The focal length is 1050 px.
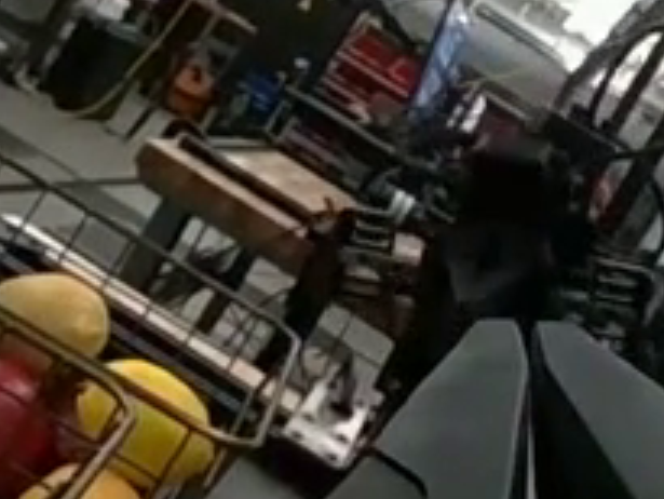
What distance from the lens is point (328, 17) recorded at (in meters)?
5.387

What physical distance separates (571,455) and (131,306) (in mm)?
830

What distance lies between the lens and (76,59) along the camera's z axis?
5.409 m

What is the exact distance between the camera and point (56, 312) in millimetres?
552

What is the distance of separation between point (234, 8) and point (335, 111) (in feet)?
7.573

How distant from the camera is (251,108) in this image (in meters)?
5.437

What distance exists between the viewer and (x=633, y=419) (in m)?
0.080

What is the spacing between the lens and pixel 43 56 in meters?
5.391

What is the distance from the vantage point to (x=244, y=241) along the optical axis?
1828mm

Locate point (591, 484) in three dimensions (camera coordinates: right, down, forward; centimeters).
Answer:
(2.0, 1.7, 7.8)

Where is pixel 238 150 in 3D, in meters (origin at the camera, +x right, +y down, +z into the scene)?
(-0.193, -0.213, 2.264)

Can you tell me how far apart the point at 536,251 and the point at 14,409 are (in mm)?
276

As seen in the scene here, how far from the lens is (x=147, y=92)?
544.2 centimetres

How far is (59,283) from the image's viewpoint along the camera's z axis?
1.872ft

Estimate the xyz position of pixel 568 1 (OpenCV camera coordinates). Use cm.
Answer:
(119.6, -124.9, 514.0)

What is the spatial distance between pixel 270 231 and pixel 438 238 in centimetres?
123.9
